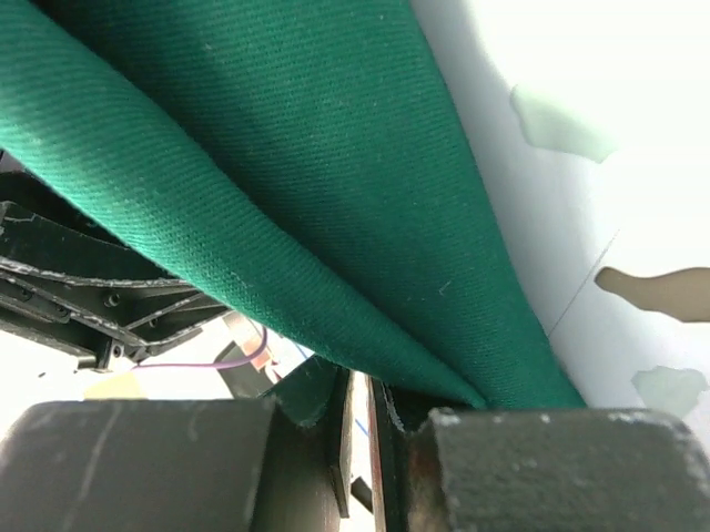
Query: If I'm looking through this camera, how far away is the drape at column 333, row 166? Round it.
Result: ~0.07 m
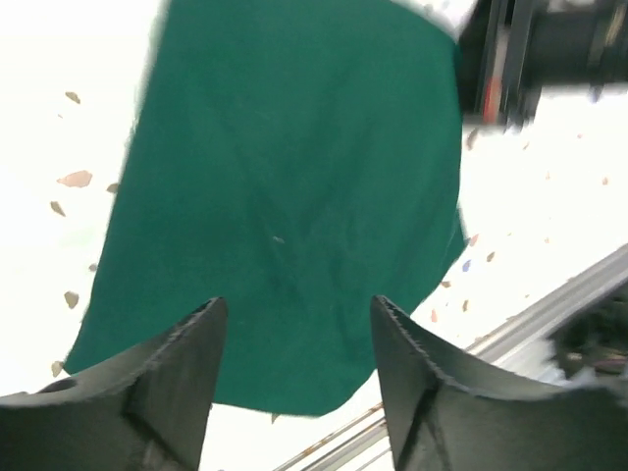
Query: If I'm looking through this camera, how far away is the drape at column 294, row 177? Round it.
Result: ~0.28 m
